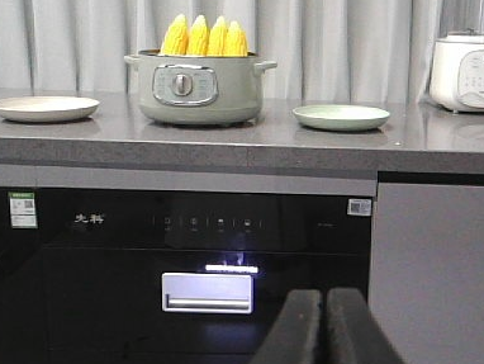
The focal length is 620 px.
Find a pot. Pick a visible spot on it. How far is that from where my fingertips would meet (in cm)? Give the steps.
Where the fingertips would meet: at (325, 335), depth ~ 12.0 cm
Pot: at (184, 90), depth ~ 114.0 cm
Forward = object depth - fingertip depth = 114.0 - 12.0 = 102.0 cm
Right of the fingertips ~ -25.6 cm
Down from the fingertips ~ -19.1 cm
Distance = sqrt(forward**2 + right**2 + down**2) = sqrt(102.0**2 + (-25.6)**2 + (-19.1)**2) = 106.9 cm
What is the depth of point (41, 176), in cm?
109.0
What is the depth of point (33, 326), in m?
1.163
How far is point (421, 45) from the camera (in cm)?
165.0
